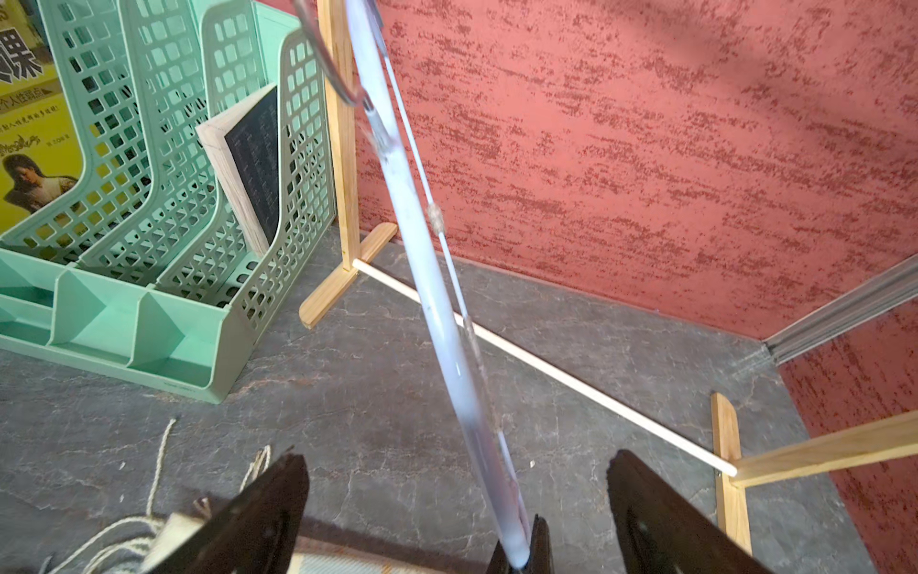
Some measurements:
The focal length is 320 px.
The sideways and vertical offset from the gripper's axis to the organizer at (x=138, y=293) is 33.1 cm left and 7.2 cm down.
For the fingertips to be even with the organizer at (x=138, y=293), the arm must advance 23.3 cm.
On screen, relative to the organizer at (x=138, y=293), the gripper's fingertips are lower.
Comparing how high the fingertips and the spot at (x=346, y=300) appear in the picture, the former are lower.
